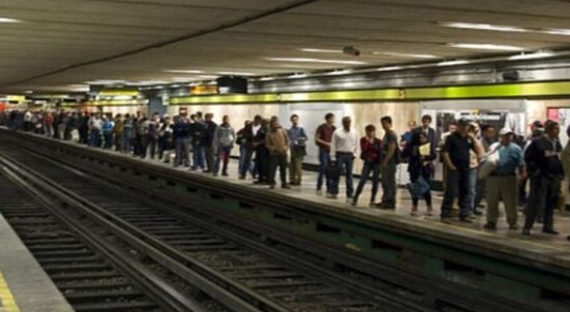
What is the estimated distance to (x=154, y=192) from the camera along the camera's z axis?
19.5 meters

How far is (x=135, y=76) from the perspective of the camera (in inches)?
1038

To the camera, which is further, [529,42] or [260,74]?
[260,74]

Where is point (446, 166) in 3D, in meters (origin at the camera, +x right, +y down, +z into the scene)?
(2.53, 0.16, 12.22)

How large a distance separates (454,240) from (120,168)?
18537mm

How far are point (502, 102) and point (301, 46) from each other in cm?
445

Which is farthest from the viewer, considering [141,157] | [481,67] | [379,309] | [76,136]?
[76,136]

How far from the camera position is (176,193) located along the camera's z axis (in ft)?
64.8

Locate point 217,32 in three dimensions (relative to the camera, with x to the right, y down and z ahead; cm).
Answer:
(-113, -206, 1282)

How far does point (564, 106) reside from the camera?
1461 cm

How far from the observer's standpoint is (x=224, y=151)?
20.5 m

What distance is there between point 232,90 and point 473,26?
11.7 metres

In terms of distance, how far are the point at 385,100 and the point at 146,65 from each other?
656 centimetres

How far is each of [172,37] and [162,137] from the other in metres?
12.2

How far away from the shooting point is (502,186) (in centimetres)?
1174

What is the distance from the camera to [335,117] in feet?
71.7

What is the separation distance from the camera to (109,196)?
20.0 m

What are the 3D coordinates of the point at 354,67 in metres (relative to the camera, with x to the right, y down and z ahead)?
(1.79, -2.26, 19.84)

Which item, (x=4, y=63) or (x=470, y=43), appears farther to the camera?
(x=4, y=63)

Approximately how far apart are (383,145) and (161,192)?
770cm

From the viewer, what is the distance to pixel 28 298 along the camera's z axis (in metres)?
6.62

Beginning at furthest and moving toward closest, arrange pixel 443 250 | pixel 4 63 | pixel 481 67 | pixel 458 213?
pixel 4 63 > pixel 481 67 > pixel 458 213 > pixel 443 250
